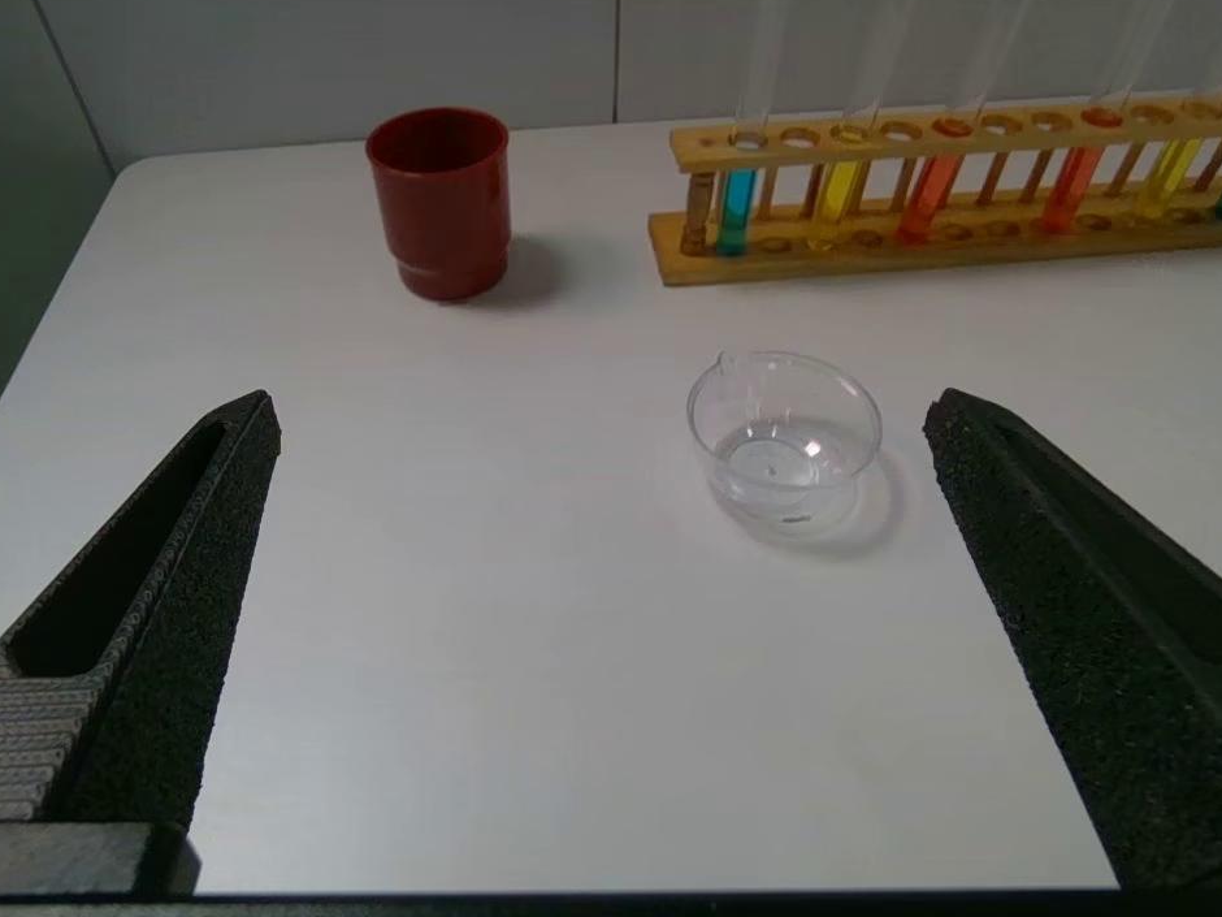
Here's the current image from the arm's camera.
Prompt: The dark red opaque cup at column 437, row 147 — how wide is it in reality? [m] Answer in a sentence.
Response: The dark red opaque cup at column 437, row 147 measures 0.073 m across.

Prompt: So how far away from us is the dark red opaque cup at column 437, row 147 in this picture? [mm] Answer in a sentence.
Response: The z-distance from the camera to the dark red opaque cup at column 437, row 147 is 515 mm.

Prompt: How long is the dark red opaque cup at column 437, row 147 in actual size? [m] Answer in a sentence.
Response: Along its longest axis, the dark red opaque cup at column 437, row 147 measures 0.114 m.

